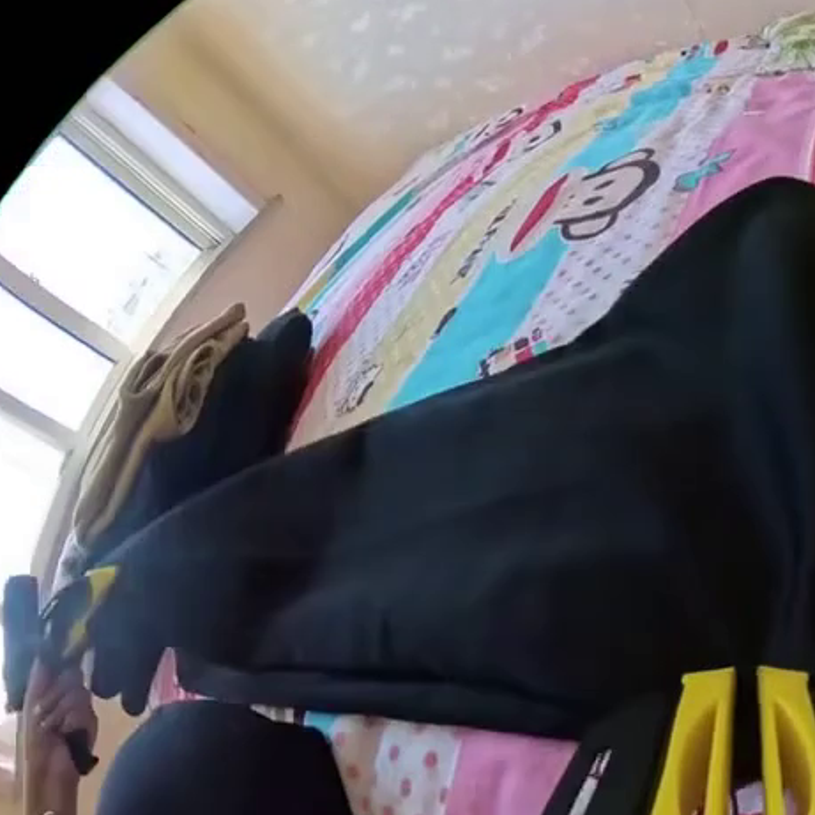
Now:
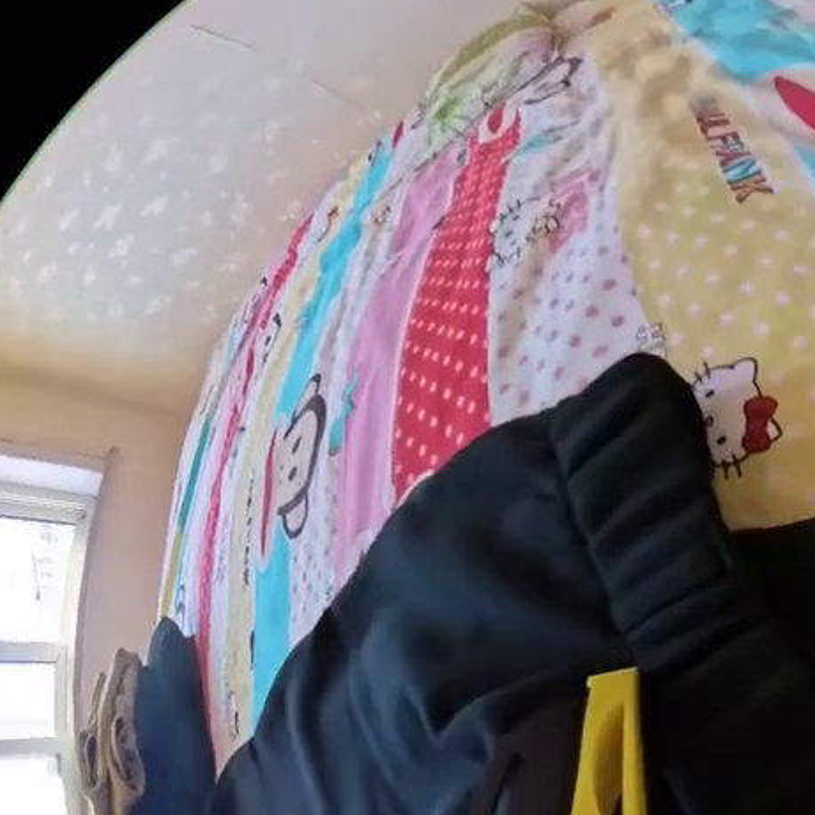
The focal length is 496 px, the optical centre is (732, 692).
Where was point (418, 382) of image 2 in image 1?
out of view
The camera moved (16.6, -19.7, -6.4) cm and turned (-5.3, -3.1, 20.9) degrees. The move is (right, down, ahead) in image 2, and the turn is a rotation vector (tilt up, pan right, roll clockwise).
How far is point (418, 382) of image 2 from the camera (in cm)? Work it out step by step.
In image 1: out of view, so can't triangulate
Depth by eye ~ 26.3 cm
